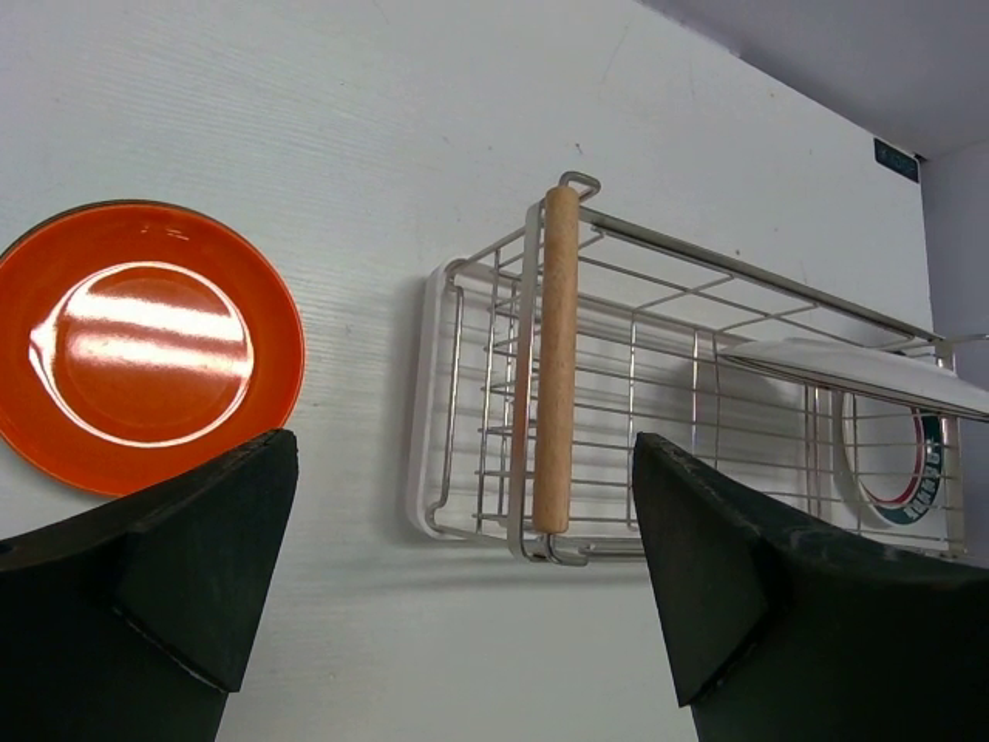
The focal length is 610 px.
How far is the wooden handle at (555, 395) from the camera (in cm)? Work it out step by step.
True span ~ 14.4 cm
Opposite edges: (550, 534), (564, 186)
Span in pixels = sqrt((564 - 550)**2 + (534 - 186)**2) = 348 px
Distance from the camera = focal length * true span / span in pixels = 610 * 14.4 / 348 = 25.2 cm
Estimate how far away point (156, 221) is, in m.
0.319
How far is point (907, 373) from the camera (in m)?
0.365
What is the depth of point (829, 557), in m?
0.072
